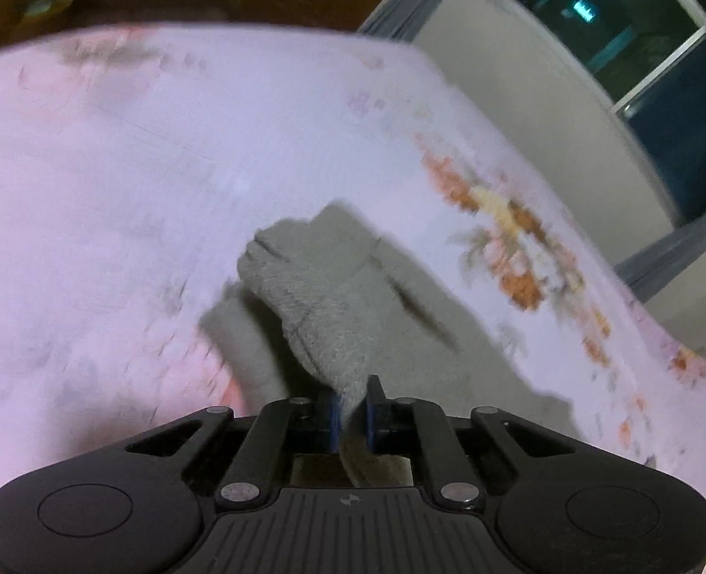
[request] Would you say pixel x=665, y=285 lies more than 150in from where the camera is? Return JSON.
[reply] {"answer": false}
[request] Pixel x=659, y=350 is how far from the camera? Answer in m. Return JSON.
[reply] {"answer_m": 0.882}
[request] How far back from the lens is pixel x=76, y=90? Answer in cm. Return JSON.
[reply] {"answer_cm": 19.6}
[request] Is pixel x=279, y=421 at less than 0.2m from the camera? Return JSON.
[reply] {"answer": true}
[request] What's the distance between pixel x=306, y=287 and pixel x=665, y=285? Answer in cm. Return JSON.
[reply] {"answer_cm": 224.6}
